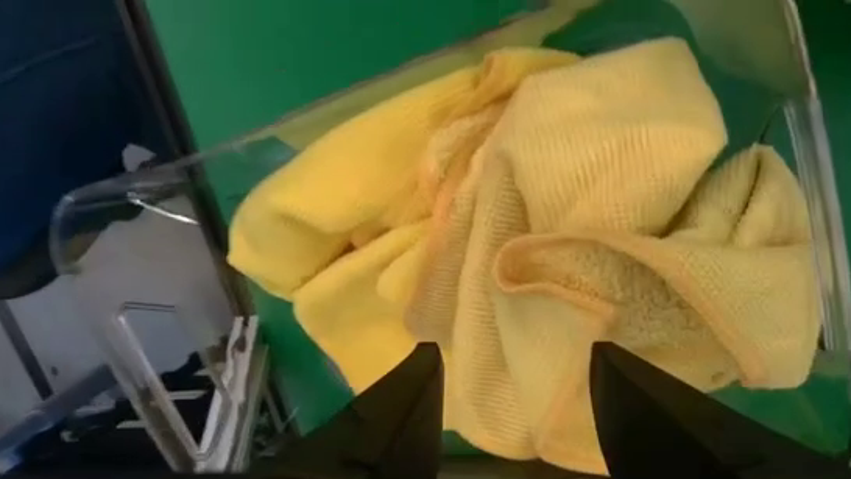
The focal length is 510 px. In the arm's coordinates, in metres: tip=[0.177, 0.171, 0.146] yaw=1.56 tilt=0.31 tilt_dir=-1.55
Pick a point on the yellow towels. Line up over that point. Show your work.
Yellow towels: at (600, 219)
Spot straight below the gripper: (549, 303)
Error right in the image ≈ 0.012 m
Error up in the image ≈ 0.024 m
Image right, in the arm's axes = (cos(yaw), sin(yaw)) = (cos(1.56), sin(1.56)) = (0.011, 1.000)
Image up, in the arm's axes = (-sin(yaw), cos(yaw)) = (-1.000, 0.011)
Move = error right × image right + error up × image up = 0.012 × (0.011, 1.000) + 0.024 × (-1.000, 0.011) = (-0.024, 0.012) m
Target = tip + move = (0.177, 0.171) + (-0.024, 0.012) = (0.153, 0.183) m
Distance to move = √((-0.024)² + 0.012²) = 0.027 m
Already lined up (within 0.02 m)? 0.027 ≥ 0.02, so no
